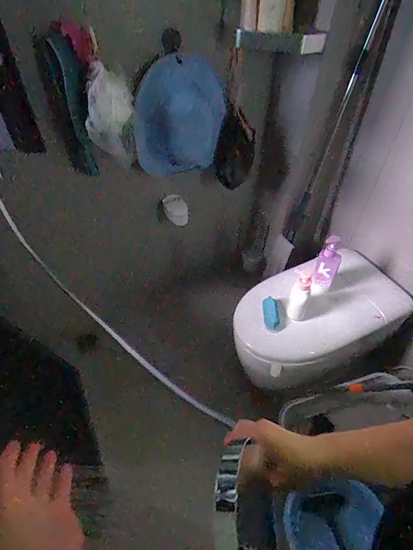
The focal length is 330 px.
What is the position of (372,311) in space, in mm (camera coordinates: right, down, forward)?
(623, 136, 1230)

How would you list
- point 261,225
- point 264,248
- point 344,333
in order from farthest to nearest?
point 264,248 > point 261,225 > point 344,333

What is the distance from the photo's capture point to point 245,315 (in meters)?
1.213

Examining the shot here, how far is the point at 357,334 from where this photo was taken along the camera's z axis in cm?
117.8

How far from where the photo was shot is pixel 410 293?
1.287 metres

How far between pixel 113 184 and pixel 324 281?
848 millimetres

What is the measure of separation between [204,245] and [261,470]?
1163 mm

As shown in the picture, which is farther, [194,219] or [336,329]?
[194,219]

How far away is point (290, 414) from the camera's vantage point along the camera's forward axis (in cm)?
129.9

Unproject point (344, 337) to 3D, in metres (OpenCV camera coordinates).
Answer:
(0.498, 0.224, 1.182)

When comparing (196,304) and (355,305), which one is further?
(196,304)

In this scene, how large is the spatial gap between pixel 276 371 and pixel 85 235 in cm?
86.7

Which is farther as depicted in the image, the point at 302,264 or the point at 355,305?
the point at 302,264

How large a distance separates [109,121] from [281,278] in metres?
0.839

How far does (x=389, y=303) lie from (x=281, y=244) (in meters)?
0.472

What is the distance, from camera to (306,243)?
4.480ft

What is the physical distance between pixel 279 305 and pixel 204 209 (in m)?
0.480

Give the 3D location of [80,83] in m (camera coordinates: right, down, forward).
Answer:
(-0.346, -0.526, 0.899)

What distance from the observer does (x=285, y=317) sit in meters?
1.198

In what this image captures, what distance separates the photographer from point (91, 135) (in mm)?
986

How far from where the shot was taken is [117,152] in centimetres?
104.2

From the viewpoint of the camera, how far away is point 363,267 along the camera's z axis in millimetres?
1334

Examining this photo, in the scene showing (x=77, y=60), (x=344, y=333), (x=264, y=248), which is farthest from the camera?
(x=264, y=248)
